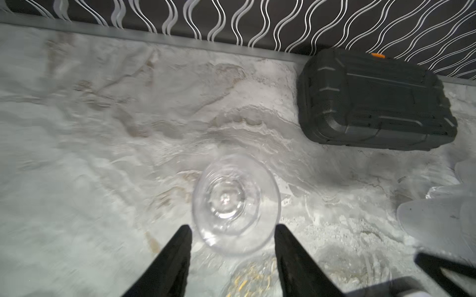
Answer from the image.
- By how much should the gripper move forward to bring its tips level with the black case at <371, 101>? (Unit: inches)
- 7.0 inches
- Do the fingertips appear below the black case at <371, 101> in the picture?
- yes
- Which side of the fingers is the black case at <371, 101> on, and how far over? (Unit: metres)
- 0.200 metres to the right
